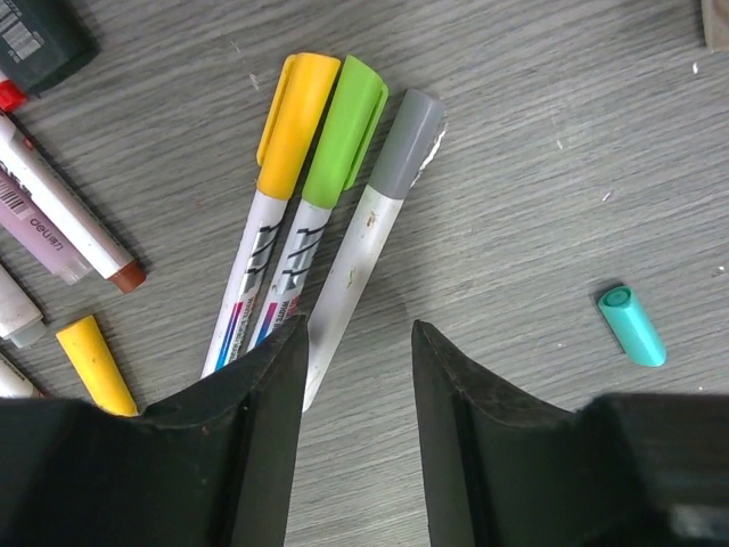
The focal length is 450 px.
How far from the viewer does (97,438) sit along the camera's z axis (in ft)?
0.12

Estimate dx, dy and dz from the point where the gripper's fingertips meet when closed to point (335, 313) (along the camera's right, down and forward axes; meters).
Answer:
(-0.008, -0.004, 0.002)

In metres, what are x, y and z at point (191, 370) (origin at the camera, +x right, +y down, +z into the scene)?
(-0.065, 0.036, 0.167)

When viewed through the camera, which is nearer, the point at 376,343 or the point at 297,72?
the point at 297,72

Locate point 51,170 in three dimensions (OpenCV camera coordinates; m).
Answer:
(-0.093, -0.031, 0.132)

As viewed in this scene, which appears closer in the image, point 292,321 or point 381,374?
point 292,321

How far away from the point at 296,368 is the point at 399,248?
55 mm

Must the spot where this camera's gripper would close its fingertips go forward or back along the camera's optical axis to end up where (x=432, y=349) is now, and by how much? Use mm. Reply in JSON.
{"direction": "back", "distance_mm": 40}

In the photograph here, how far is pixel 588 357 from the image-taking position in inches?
6.71

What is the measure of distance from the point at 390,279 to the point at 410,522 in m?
0.12

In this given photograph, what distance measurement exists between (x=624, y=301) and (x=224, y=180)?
13.9 cm

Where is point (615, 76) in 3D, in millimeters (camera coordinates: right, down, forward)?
(74, -59, 131)

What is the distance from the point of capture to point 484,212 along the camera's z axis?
14.6 centimetres

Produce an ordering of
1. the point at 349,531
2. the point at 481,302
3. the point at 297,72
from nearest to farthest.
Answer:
the point at 297,72
the point at 481,302
the point at 349,531

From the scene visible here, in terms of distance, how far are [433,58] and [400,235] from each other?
5.4 centimetres

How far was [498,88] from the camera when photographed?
0.430 feet

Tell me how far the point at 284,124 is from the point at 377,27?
0.04 meters

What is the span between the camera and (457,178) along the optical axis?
0.464ft

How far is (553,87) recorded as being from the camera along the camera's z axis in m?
0.13

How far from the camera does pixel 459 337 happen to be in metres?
0.17

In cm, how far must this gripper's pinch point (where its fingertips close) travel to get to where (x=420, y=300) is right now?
2.5

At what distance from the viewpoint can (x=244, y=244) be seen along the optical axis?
138 mm

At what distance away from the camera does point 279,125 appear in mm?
124

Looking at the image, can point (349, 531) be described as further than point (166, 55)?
Yes

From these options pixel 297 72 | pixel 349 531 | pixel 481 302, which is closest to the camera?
pixel 297 72

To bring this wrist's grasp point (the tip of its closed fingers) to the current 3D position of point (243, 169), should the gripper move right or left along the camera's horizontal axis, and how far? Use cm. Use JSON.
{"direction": "left", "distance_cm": 3.5}

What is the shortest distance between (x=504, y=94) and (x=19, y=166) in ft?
0.47
